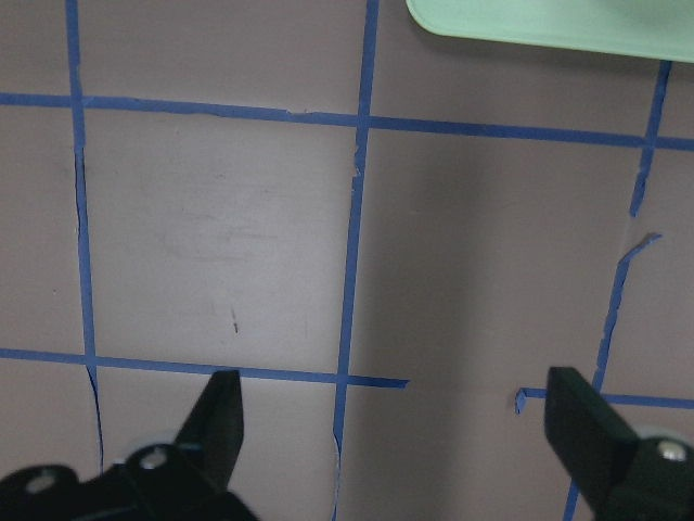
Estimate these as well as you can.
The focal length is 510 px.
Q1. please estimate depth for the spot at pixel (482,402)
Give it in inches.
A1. 19.0 in

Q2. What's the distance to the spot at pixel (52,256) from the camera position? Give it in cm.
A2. 45.3 cm

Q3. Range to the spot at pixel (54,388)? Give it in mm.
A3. 487 mm

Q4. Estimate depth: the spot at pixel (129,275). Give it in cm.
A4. 45.5 cm

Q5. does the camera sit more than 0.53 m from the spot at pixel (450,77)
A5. nope

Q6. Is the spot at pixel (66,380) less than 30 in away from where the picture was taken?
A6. yep

